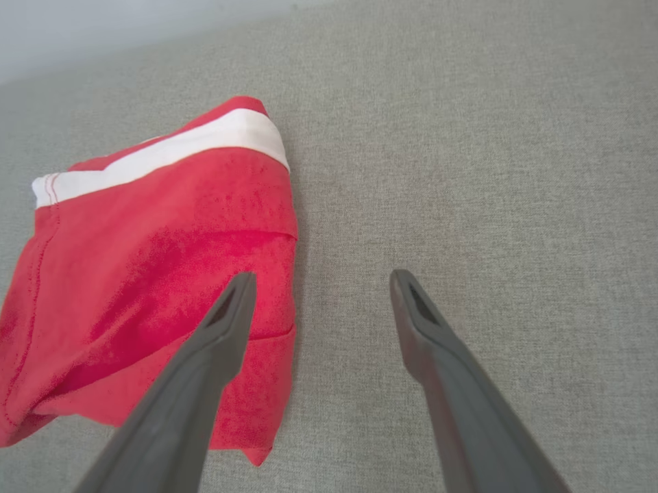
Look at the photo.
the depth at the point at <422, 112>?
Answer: Approximately 0.214 metres.
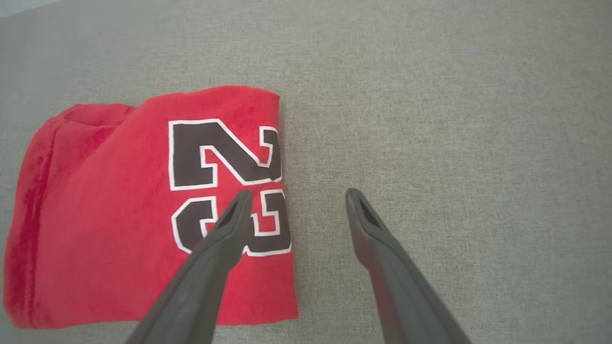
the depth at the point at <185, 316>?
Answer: Approximately 0.058 metres.
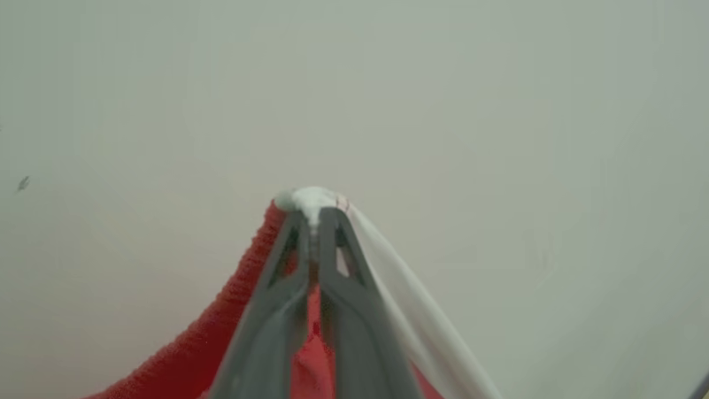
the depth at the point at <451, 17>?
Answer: Approximately 0.365 metres.
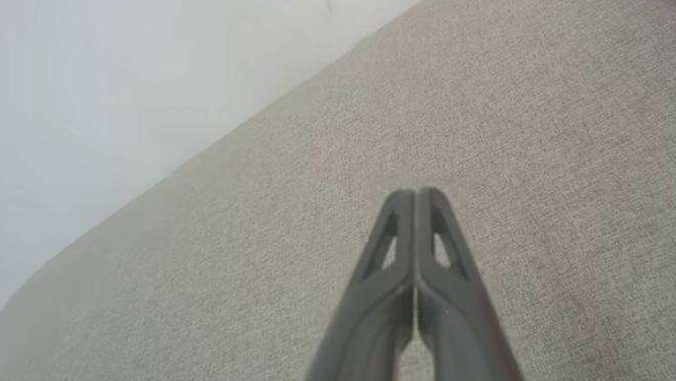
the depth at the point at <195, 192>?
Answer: Approximately 0.466 metres.
